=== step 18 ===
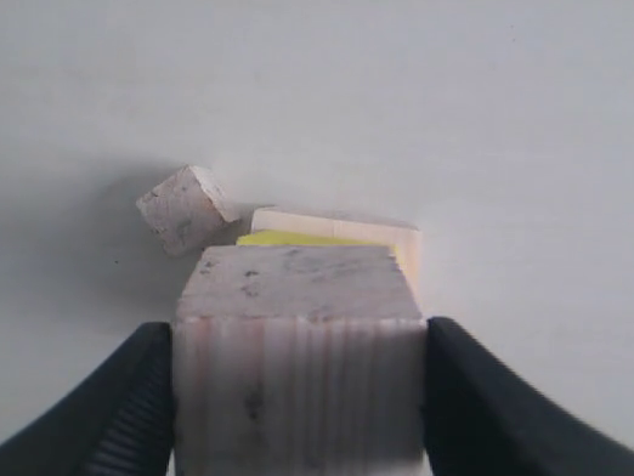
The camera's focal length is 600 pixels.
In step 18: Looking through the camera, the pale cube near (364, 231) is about 277 mm away.
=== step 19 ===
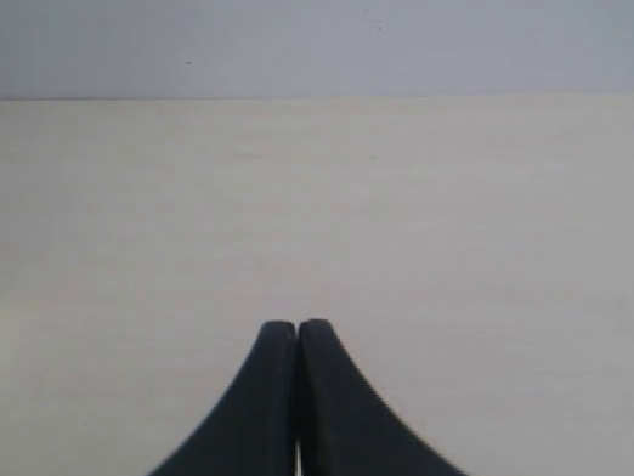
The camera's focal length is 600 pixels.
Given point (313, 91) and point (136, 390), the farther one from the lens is point (313, 91).
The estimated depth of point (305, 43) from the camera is 636 mm.
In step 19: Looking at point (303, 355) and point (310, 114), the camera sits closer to point (303, 355).
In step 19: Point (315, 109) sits 651 mm from the camera.
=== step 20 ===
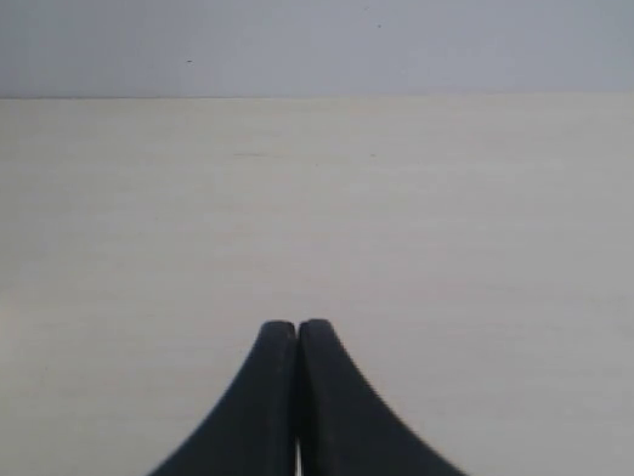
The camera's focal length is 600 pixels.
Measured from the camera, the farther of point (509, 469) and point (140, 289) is point (140, 289).
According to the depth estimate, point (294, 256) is 439 mm from the camera.
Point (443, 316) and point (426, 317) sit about 11 mm from each other.
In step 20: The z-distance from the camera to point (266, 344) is 105 mm.
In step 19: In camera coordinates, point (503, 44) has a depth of 647 mm.
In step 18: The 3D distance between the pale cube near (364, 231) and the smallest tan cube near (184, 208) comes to 111 mm.
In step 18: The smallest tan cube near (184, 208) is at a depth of 330 mm.
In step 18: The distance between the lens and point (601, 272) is 339 mm.
